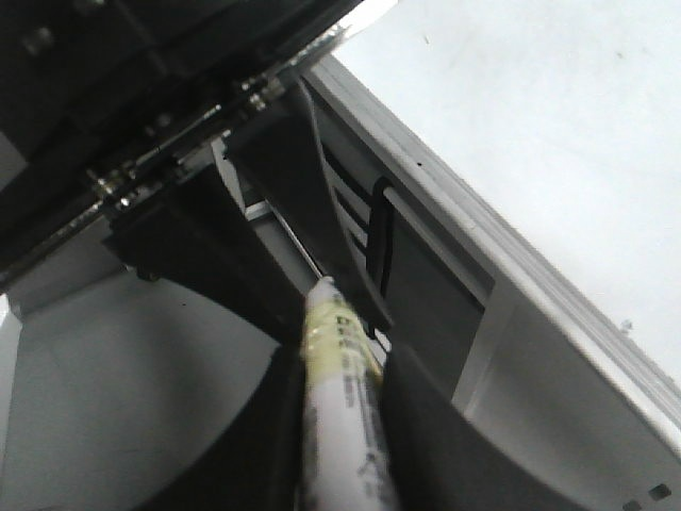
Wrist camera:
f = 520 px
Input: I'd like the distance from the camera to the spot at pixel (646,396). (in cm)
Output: It's about 21.6 centimetres away.
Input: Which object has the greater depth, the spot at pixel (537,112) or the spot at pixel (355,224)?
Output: The spot at pixel (355,224) is the more distant one.
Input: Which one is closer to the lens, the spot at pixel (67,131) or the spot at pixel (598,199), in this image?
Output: That would be the spot at pixel (67,131).
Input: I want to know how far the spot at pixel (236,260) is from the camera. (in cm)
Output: The spot at pixel (236,260) sits about 13.7 centimetres away.
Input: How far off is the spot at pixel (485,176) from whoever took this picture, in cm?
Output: 27.7 centimetres.
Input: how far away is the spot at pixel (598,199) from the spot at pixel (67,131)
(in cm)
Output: Just about 21.8 centimetres.
